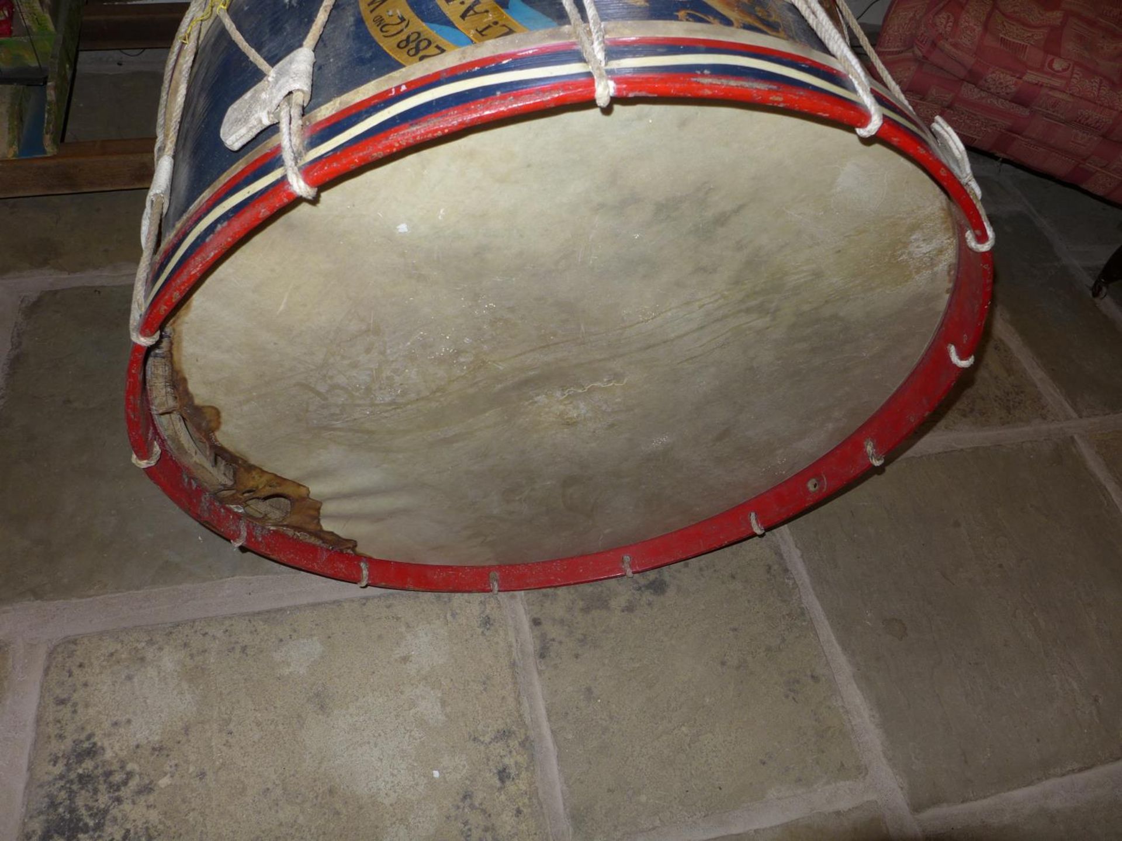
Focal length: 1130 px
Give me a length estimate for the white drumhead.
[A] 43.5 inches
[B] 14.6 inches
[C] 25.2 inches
[C] 25.2 inches
